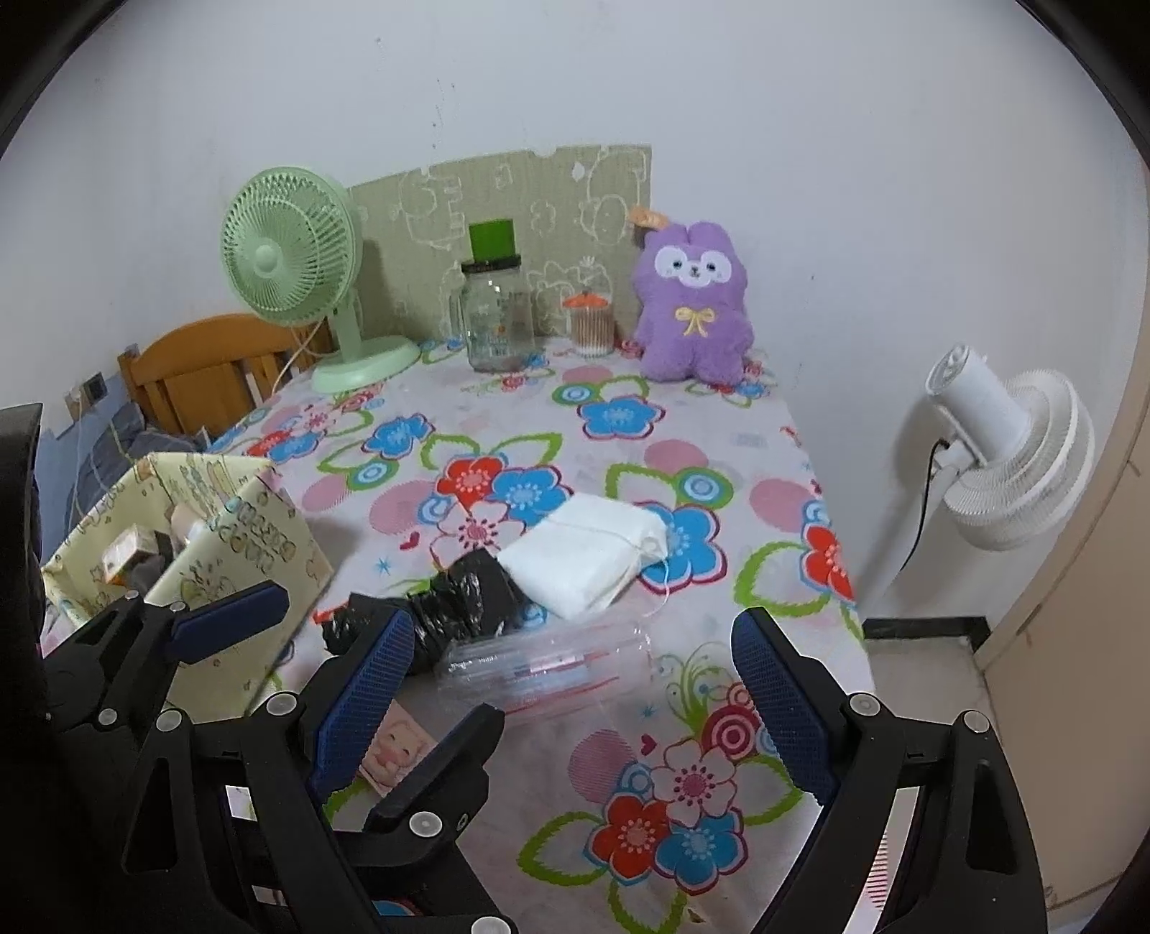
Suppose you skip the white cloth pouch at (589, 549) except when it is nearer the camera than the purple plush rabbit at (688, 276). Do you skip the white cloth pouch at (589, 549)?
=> no
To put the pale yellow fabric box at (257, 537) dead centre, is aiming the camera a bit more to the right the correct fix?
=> no
